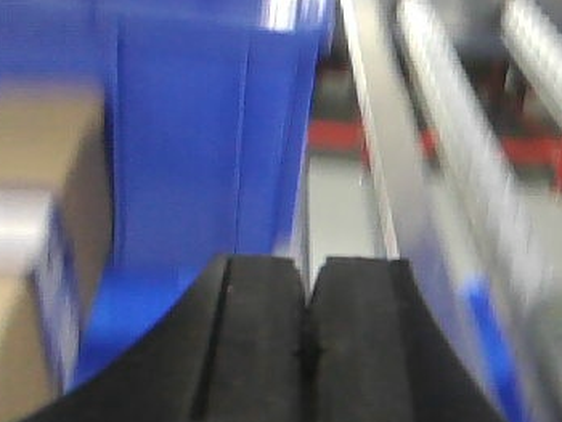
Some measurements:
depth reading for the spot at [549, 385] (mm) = 441
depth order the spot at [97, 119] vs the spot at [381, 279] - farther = spot at [97, 119]
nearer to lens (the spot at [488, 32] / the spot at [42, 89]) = spot at [42, 89]
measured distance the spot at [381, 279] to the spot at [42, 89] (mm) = 316
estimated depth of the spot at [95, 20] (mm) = 369
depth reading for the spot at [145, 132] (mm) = 418
